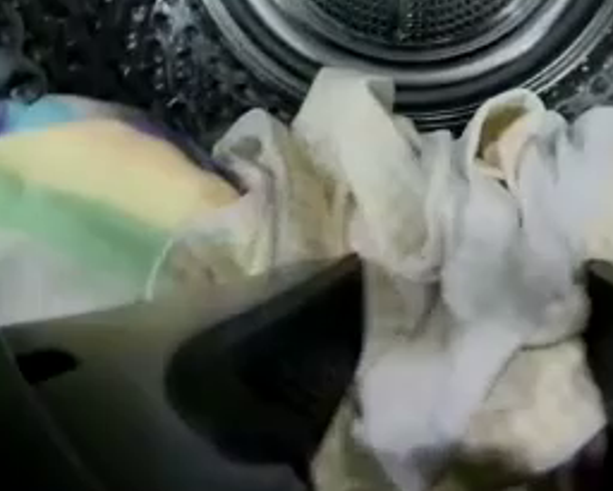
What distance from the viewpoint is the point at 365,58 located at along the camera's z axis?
0.409m

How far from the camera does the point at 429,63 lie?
0.383 m

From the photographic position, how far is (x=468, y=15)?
13.10 inches

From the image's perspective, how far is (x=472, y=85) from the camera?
1.209 ft

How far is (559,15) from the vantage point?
0.886ft

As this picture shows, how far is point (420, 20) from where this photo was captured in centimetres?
36.1

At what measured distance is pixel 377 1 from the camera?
366mm

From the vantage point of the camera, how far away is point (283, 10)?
15.83 inches
